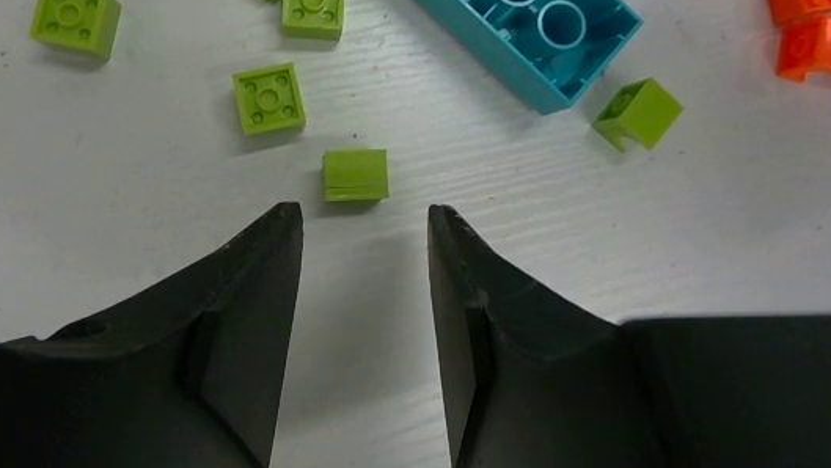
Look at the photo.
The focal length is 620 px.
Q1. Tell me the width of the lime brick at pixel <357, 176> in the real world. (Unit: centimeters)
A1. It's about 1.6 centimetres across.

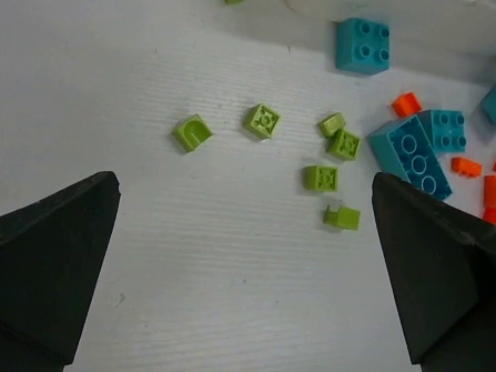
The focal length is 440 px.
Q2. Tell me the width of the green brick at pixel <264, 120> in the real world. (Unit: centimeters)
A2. It's about 1.9 centimetres across.

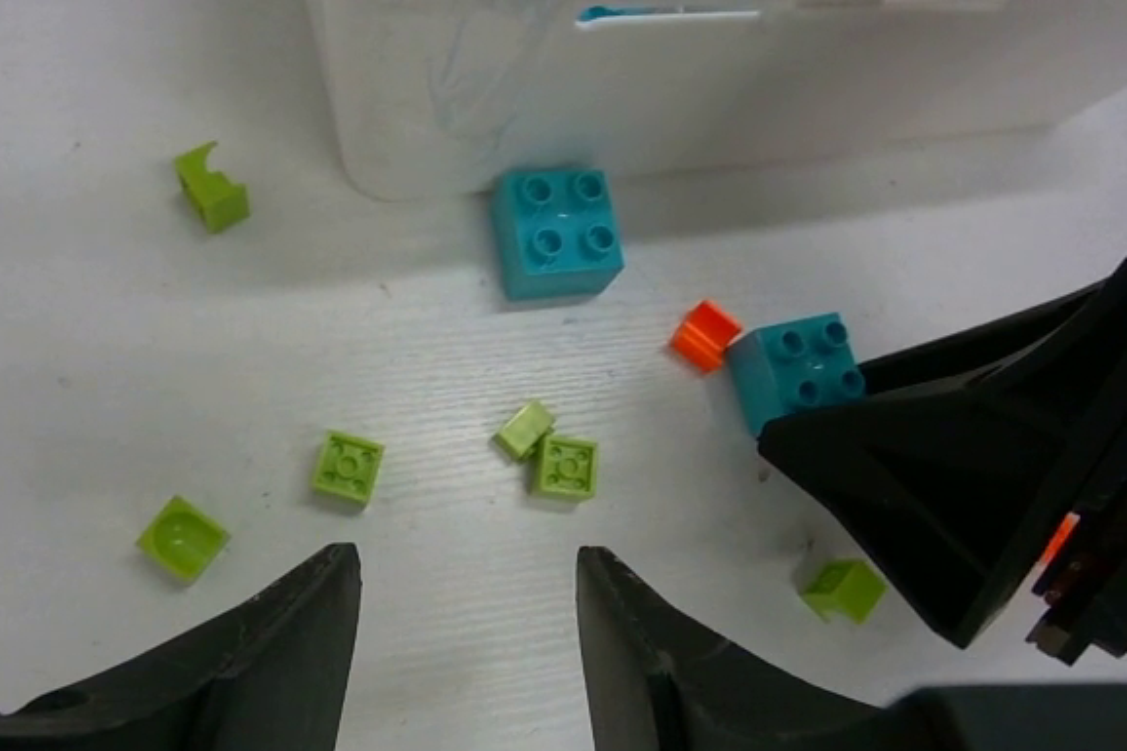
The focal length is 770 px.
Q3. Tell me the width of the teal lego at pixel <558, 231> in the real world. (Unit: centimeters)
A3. It's about 3.6 centimetres across.

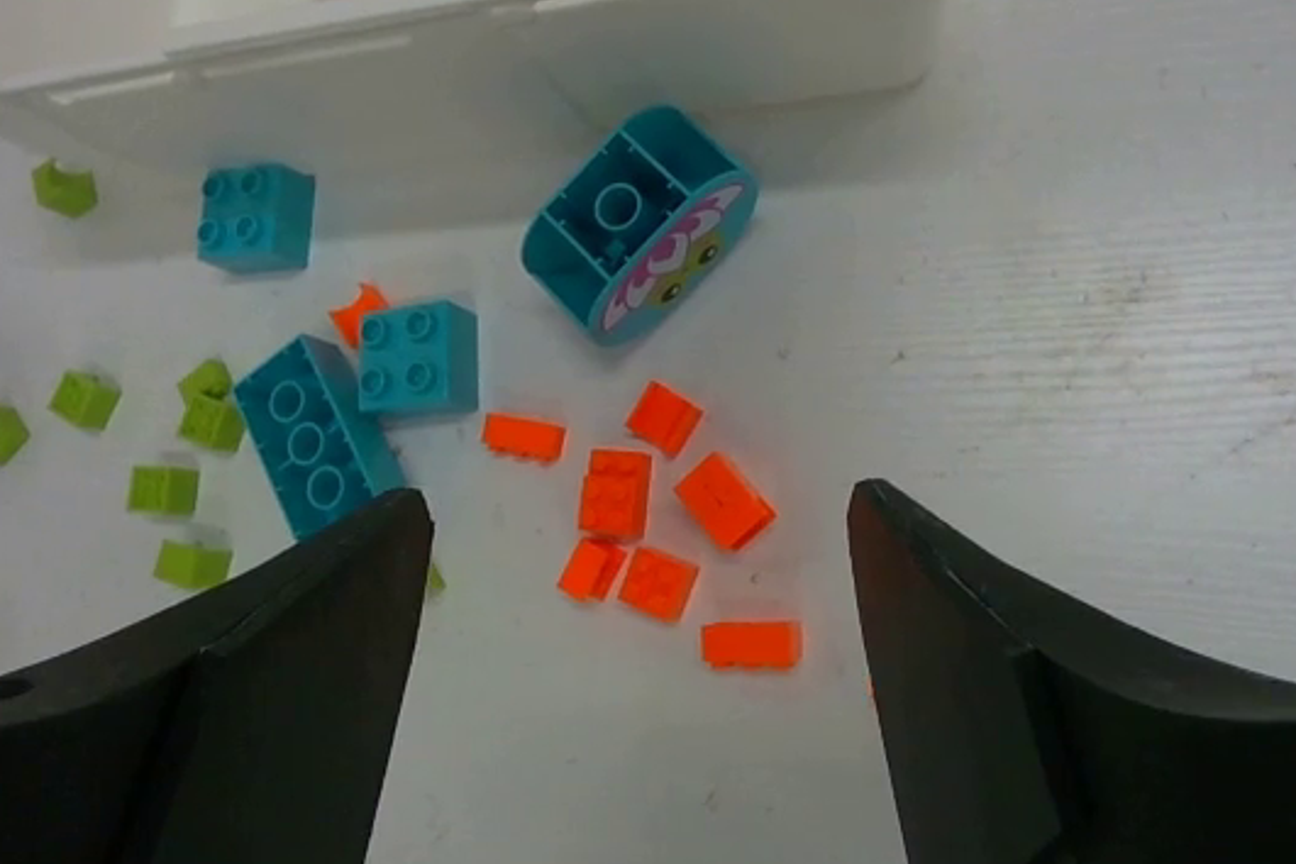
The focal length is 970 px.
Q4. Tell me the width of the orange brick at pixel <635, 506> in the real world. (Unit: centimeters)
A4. It's about 1.9 centimetres across.

